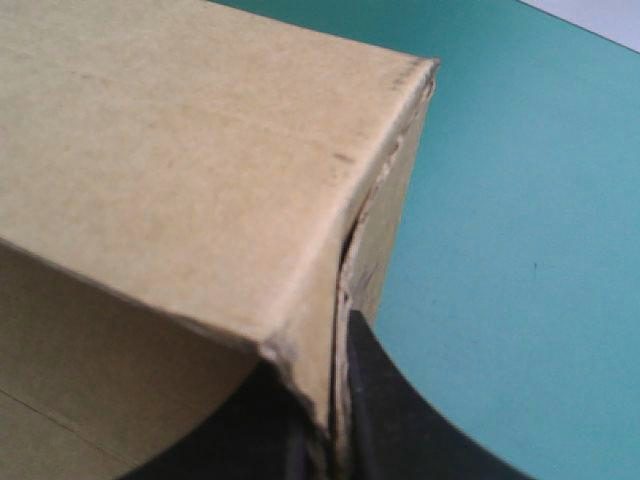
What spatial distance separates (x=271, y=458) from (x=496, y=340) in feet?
0.86

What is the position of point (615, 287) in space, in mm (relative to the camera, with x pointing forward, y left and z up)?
(310, -184, -44)

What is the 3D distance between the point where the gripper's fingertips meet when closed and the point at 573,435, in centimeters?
22.3

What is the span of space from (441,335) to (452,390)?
0.03 m

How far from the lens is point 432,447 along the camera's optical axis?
0.218ft

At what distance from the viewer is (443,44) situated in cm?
40.5

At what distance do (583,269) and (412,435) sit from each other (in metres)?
0.29

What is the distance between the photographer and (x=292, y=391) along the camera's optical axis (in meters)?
0.08

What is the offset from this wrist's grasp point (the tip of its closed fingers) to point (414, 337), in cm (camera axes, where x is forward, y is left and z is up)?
(17.5, -5.6, -4.0)

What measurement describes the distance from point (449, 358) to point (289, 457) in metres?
0.25

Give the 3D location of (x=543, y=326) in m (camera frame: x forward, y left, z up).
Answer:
(0.300, -0.135, -0.066)

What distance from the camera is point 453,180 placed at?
345 millimetres

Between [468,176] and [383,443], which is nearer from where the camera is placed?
[383,443]

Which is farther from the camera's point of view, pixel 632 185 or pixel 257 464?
pixel 632 185

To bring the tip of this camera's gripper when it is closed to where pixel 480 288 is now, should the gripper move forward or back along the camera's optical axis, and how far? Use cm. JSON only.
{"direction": "forward", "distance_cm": 18.8}

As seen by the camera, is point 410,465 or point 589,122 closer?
point 410,465

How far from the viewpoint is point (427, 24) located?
16.37 inches

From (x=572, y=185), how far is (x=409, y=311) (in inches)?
5.80

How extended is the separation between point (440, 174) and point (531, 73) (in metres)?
0.12

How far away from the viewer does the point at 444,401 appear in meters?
0.28

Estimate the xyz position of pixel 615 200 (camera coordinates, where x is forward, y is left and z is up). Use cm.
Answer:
(33.6, -20.0, 1.1)

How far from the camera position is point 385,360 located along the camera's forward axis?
0.09 metres

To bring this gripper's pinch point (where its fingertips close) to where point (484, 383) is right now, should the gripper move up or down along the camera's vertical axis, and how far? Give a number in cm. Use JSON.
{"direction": "down", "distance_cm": 6.4}

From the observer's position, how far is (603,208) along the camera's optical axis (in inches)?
13.14

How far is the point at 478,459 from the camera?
0.06 meters
